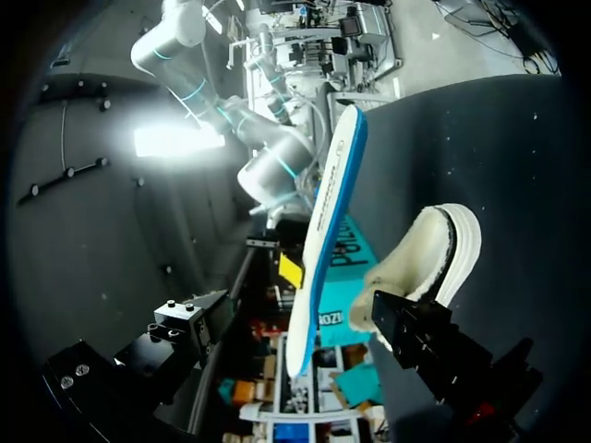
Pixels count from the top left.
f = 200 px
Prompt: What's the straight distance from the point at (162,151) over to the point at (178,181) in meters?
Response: roughly 1.40m

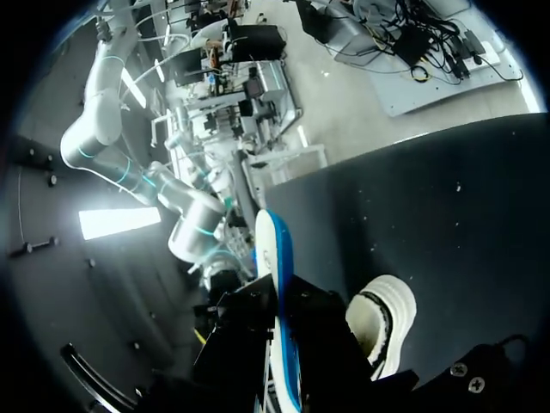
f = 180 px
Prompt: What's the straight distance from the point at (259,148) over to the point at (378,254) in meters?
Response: roughly 3.29m

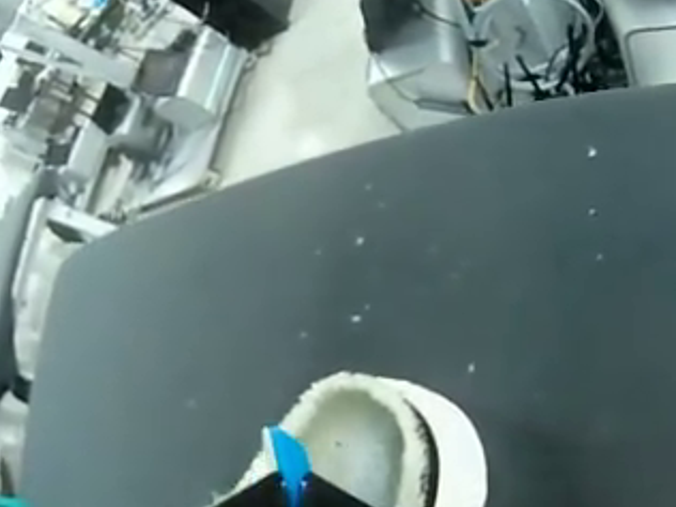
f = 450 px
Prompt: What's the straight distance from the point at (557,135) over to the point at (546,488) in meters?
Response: roughly 0.15m

